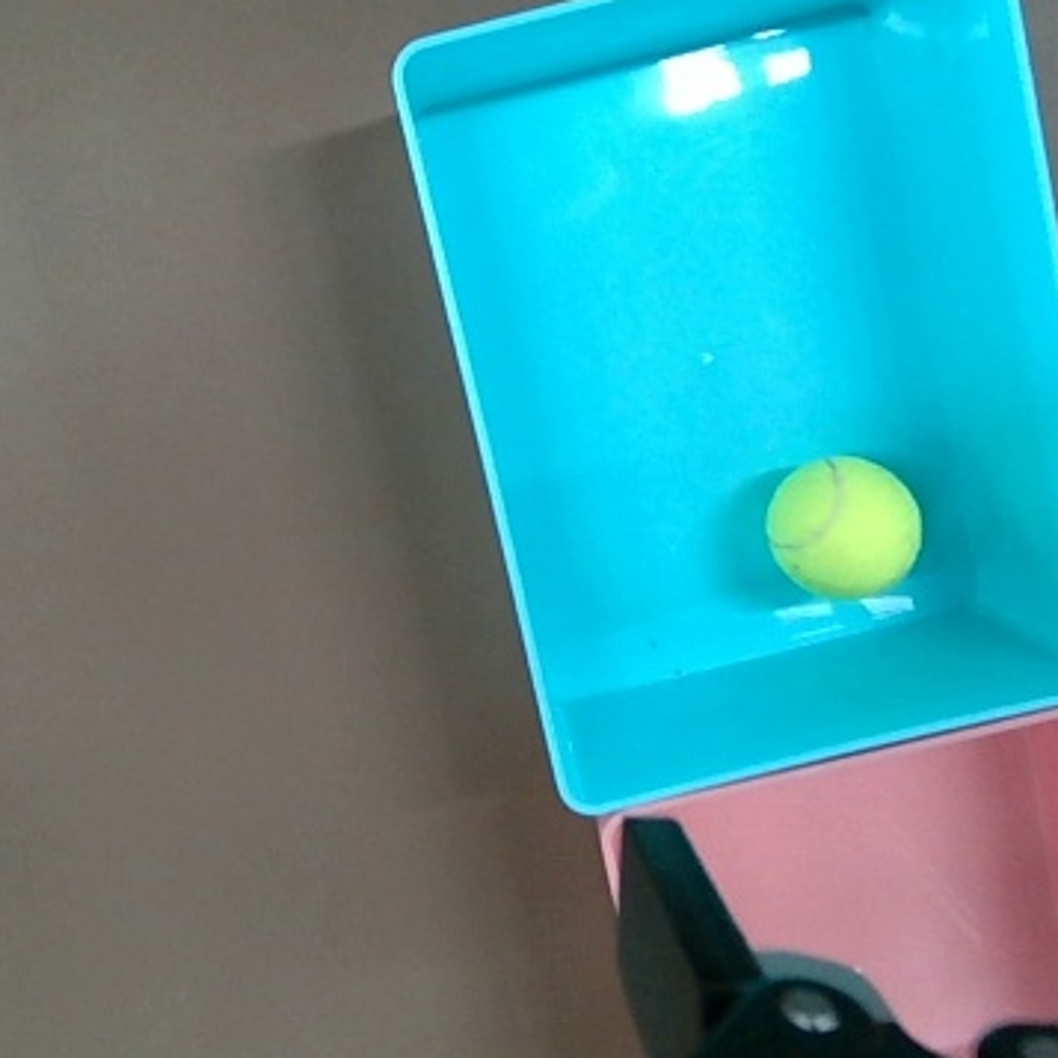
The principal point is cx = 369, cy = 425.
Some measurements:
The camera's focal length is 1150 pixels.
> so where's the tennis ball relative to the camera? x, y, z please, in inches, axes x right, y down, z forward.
(8.2, 1.7, 19.6)
